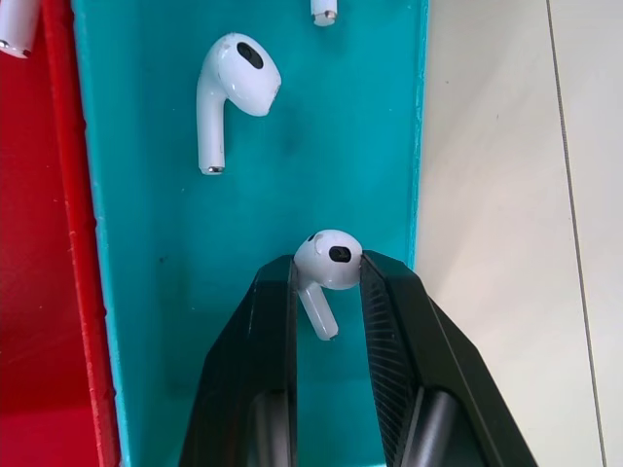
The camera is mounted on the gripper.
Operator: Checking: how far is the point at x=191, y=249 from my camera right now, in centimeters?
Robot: ~11.9 cm.
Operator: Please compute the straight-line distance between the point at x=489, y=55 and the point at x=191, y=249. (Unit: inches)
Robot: ~4.7 in.
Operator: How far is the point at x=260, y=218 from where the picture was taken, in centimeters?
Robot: ~12.2 cm.
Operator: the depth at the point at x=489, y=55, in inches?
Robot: ~5.1 in.
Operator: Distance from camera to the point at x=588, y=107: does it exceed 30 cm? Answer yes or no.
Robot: No.
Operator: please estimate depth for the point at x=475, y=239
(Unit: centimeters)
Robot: ~14.3 cm.
